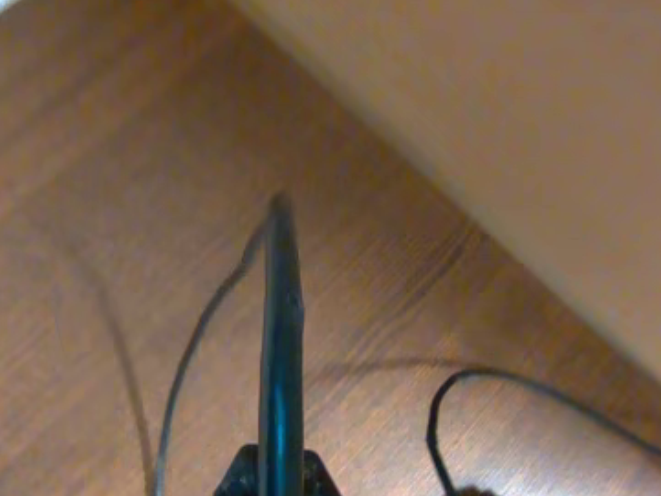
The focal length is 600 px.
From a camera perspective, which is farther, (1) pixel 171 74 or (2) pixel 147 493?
(1) pixel 171 74

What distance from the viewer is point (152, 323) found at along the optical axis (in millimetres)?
426

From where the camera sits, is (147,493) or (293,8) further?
(293,8)

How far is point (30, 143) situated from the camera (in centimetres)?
45.2

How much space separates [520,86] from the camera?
0.378m

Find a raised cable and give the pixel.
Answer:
[281,345]

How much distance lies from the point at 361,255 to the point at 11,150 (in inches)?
11.24

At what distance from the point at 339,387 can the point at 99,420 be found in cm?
17.2

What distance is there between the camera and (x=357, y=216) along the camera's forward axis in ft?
1.570

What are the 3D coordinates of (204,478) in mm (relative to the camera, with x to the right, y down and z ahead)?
(-87, 159, 399)

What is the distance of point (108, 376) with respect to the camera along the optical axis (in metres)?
0.409

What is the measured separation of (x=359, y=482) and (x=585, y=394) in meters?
0.188

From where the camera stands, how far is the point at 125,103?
47.6cm

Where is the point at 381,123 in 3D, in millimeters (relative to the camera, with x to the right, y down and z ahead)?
(41, -103, 503)

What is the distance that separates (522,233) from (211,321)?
247 millimetres

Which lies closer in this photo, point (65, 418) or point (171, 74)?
point (65, 418)

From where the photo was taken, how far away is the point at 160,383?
0.413m

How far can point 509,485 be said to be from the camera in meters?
0.433
